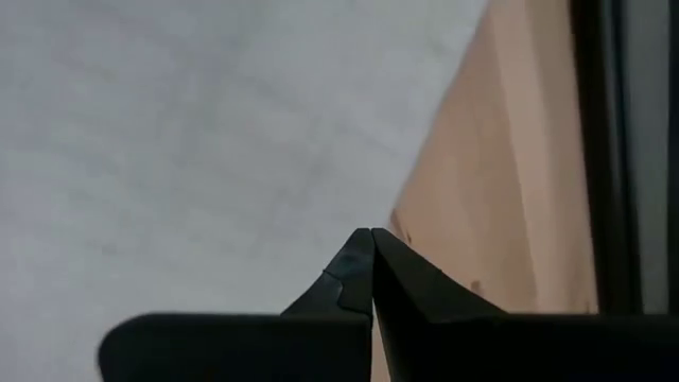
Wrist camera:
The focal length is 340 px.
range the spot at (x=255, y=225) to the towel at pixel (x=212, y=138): 2in
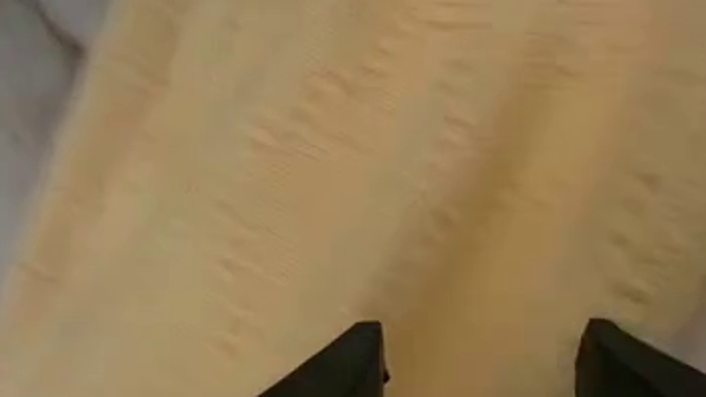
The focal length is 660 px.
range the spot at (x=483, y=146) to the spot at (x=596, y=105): 1in
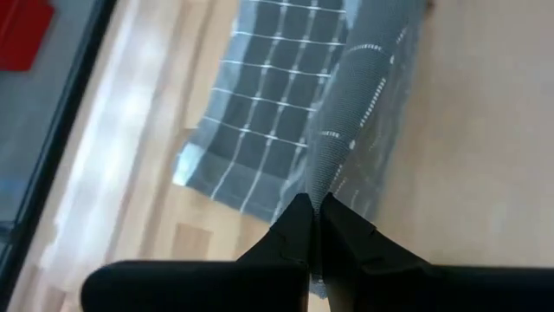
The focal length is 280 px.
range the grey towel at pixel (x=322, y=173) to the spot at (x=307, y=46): 8in
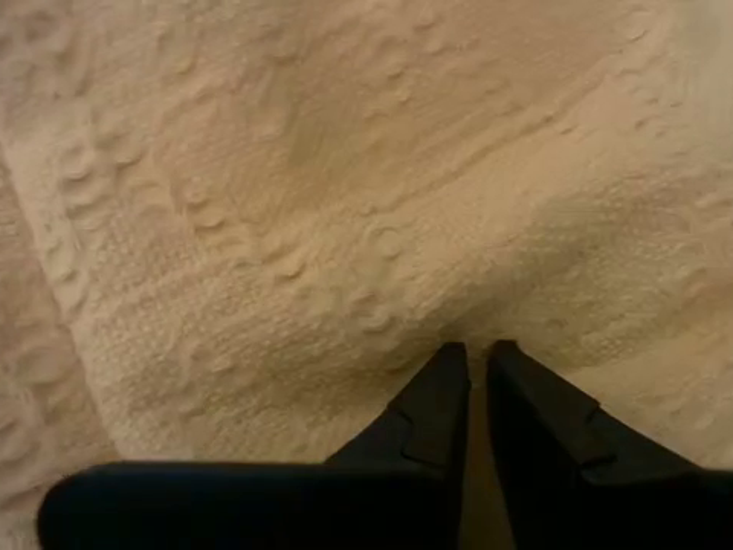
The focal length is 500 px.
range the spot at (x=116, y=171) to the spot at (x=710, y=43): 5in
